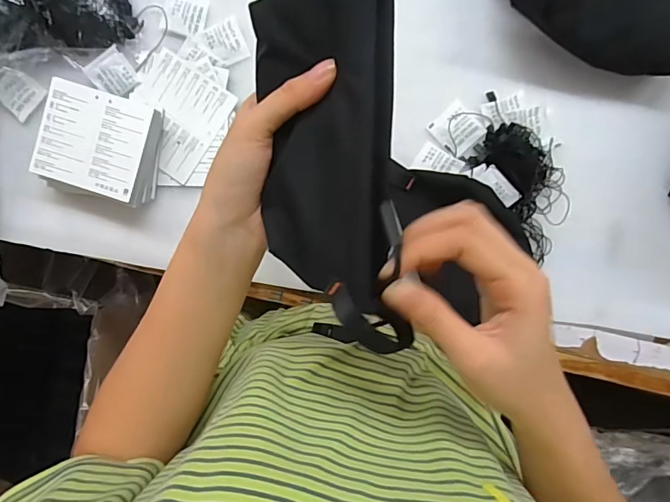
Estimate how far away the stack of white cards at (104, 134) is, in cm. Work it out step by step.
Edge pixels: (39, 126), (158, 160)
Actual size ≈ 11.7 cm
Size in pixels = sqrt((158 - 39)^2 + (160 - 126)^2) = 124 px
Focal length ≈ 440 px
Distance from the camera = focal length * actual size / size in pixels = 440 * 11.7 / 124 = 41.5 cm
